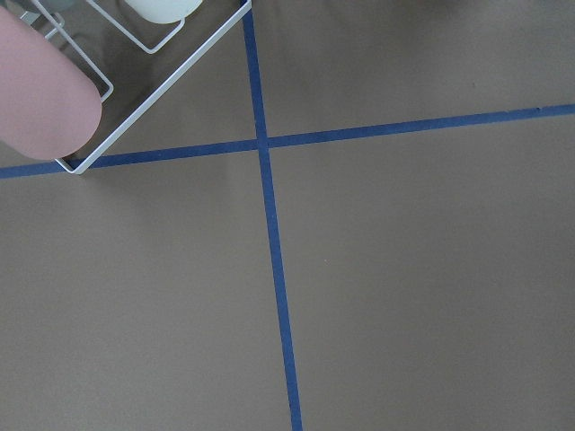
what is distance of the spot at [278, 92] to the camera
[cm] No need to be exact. 40
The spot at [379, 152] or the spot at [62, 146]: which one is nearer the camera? spot at [62, 146]
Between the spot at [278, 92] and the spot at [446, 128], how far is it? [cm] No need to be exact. 16
